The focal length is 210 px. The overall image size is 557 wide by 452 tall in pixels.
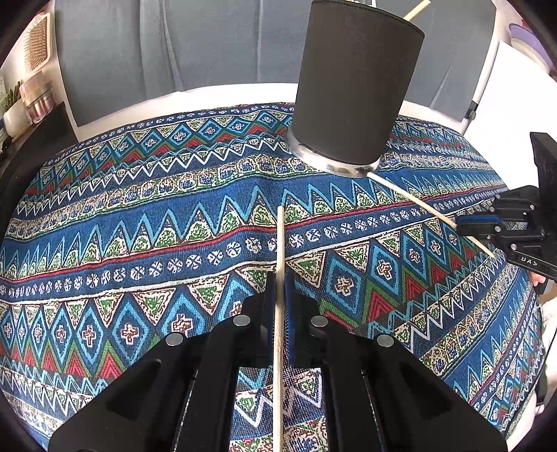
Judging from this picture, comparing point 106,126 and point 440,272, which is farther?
point 106,126

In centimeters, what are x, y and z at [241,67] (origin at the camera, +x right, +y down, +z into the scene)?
(-6.6, -29.2, 30.8)

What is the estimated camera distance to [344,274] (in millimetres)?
140

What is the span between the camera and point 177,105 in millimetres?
323

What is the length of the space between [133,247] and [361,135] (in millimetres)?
214

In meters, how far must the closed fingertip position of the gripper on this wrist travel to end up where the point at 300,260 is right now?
0.023

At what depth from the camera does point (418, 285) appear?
13.8 centimetres

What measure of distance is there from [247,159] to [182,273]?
124 millimetres

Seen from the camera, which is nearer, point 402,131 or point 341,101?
point 341,101

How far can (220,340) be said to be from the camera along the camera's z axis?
6.8 centimetres

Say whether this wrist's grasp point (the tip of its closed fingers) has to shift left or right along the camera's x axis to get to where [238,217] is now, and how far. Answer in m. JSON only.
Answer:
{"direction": "left", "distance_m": 0.029}

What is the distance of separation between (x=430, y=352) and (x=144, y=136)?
361mm

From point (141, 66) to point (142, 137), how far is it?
0.182m

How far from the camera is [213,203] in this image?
165mm

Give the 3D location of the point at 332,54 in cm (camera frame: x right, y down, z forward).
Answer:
(4.4, -13.8, 12.5)

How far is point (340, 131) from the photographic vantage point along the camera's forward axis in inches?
6.89

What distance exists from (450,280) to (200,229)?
8.62 inches

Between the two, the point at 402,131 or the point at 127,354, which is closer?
the point at 127,354

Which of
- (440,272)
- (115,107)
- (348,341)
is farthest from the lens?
(115,107)

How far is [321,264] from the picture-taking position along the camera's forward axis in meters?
0.143

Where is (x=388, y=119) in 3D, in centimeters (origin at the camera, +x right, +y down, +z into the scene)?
(10.4, -10.1, 16.2)

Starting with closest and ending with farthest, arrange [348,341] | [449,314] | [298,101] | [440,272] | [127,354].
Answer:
[348,341] < [127,354] < [449,314] < [440,272] < [298,101]

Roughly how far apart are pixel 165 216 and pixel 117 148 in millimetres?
149

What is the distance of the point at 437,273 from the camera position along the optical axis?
146mm

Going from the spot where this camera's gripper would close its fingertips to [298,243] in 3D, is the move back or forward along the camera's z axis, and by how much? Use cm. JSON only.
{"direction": "forward", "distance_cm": 2.0}

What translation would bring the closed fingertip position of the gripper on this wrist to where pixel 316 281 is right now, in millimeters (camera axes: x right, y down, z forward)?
(26, 1, 5)

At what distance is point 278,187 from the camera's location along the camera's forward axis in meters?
0.181
